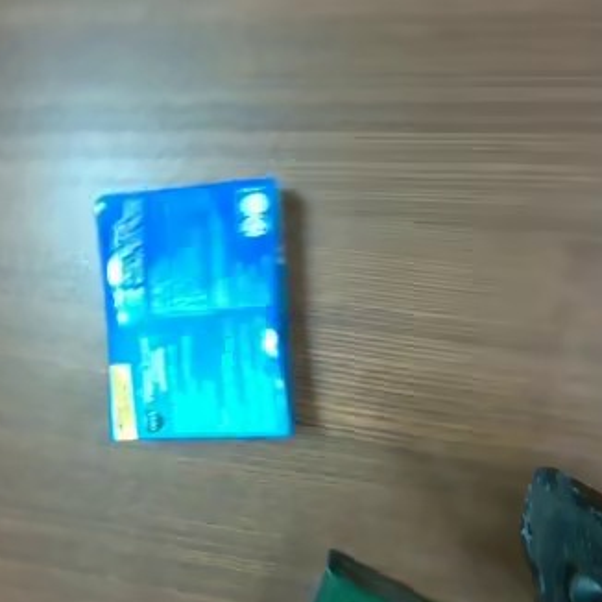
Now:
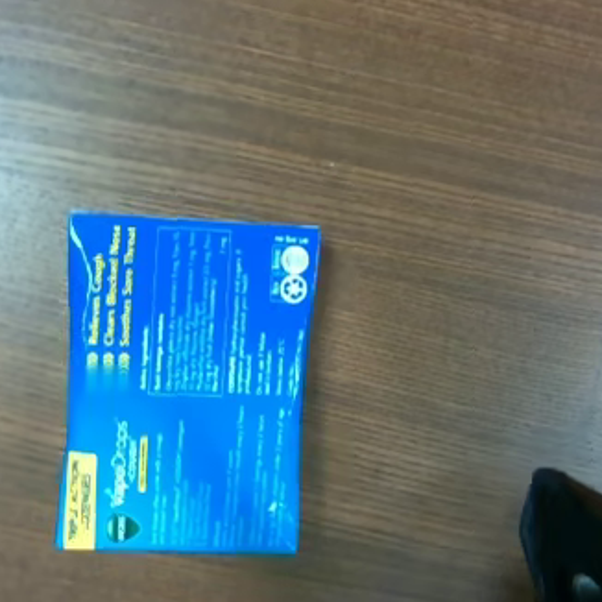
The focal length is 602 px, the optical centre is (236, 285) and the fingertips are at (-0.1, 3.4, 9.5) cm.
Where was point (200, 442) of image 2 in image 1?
[200, 349]
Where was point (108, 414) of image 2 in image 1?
[133, 334]
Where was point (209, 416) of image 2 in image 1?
[204, 328]
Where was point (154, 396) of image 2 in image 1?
[164, 317]
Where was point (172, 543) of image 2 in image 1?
[191, 431]
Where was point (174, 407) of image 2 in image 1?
[178, 324]
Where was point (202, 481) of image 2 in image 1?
[206, 379]
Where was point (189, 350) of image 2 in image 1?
[185, 280]
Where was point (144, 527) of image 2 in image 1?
[169, 418]
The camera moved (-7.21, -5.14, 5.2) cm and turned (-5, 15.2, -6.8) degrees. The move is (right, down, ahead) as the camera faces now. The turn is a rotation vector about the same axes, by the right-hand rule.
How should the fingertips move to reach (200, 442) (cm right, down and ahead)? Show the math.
Match in image 1: (200, 349)
Lens distortion: small
Corrected for the turn = (200, 349) rotated by (5, -15.2, 6.8) degrees = (29, 283)
Shift in x = 29 - 200 = -171 px
Pixels from centre = 29 - 236 = -207 px
Depth = (focal length × move right - pixels from centre × move ahead) / shift = (602 × (-7.21) - (-207) × 5.2) / (-171) = (-4340.42 - (-1076.4)) / (-171) = -3264.02 / (-171) = 19.1 cm
Right of the camera = (x - centre x) × depth / focal length = (200 - 236) × 19.1 / 602 = -1.1 cm
Down from the camera = (y - centre y) × depth / focal length = (442 - 285) × 19.1 / 602 = 5.0 cm
Offset = (right, down, depth) - fingertips = (-1.1, 5.0, 19.1) - (-0.1, 3.4, 9.5) = (-1.0, 1.6, 9.6) cm
Between the fingers? no
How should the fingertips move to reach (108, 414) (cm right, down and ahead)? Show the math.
Match in image 1: (133, 334)
Lens distortion: small
Corrected for the turn = (133, 334) rotated by (5, -15.2, 6.8) degrees = (-45, 259)
Shift in y = 259 - 414 = -155 px
Pixels from centre = 259 - 285 = -26 px
Depth = (focal length × move down - pixels from centre × move ahead) / shift = (602 × (-5.14) - (-26) × 5.2) / (-155) = (-3094.28 - (-135.2)) / (-155) = -2959.08 / (-155) = 19.1 cm
Right of the camera = (x - centre x) × depth / focal length = (108 - 236) × 19.1 / 602 = -4.1 cm
Down from the camera = (y - centre y) × depth / focal length = (414 - 285) × 19.1 / 602 = 4.1 cm
Offset = (right, down, depth) - fingertips = (-4.1, 4.1, 19.1) - (-0.1, 3.4, 9.5) = (-4.0, 0.7, 9.6) cm
Between the fingers? no
